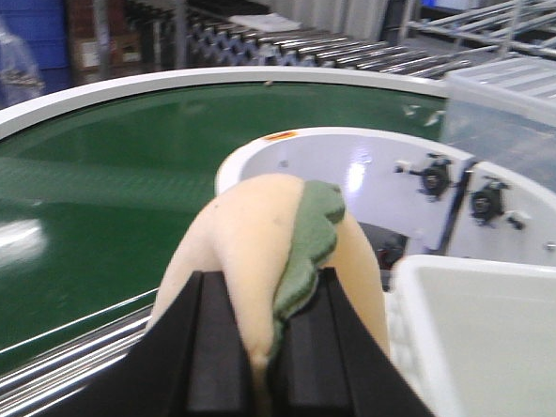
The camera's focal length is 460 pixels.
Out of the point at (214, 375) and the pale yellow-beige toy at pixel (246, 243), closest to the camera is the point at (214, 375).
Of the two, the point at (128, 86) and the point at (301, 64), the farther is the point at (301, 64).
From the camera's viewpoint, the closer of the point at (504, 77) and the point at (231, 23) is the point at (504, 77).
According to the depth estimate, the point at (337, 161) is 107.8 cm from the camera.
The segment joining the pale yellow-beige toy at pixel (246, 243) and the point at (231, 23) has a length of 263.1 cm.
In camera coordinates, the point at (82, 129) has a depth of 105.3 cm.
